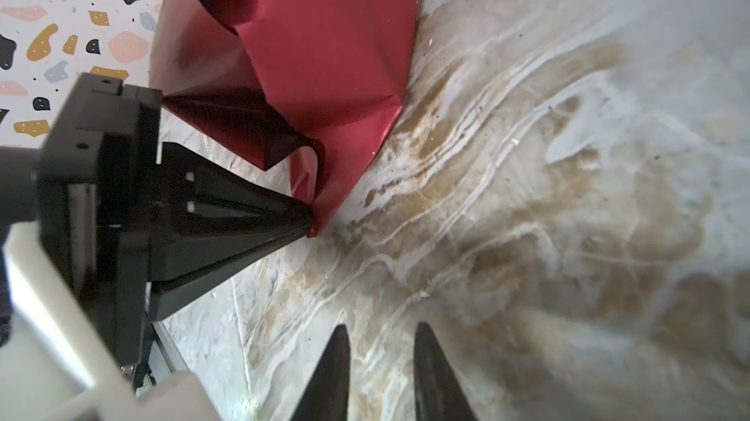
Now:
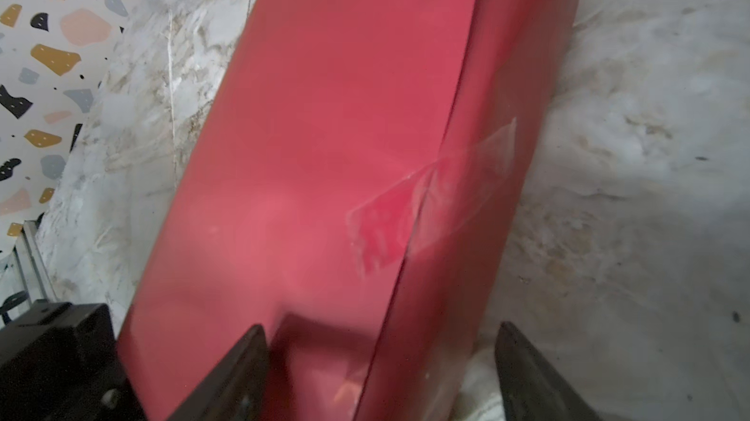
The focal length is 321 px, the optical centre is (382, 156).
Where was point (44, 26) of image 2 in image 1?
[96, 51]
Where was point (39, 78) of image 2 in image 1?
hidden
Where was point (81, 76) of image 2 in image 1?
hidden
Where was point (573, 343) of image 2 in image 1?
[533, 13]
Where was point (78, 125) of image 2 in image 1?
hidden
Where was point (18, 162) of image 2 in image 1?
hidden
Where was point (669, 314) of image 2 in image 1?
out of view
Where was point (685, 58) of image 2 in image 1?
out of view
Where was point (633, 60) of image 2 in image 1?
out of view
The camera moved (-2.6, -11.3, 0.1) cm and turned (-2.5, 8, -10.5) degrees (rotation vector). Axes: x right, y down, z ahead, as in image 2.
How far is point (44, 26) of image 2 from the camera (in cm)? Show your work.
In image 1: (96, 51)
Lens distortion: small
Corrected for the turn = (96, 51) rotated by (2.5, -8, 10.5) degrees = (28, -46)
Parallax in y = -46 − 26 = -72 px
Pixels from centre = -46 − 156 = -202 px
Depth = (focal length × move down − pixels from centre × move ahead) / parallax = (321 × (-11.3) − (-202) × 0.1) / (-72) = (-3627.3 − (-20.2)) / (-72) = -3607.1 / (-72) = 50.1 cm
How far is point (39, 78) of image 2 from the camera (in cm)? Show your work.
In image 1: hidden, so can't triangulate
Estimated depth ≈ 50.1 cm
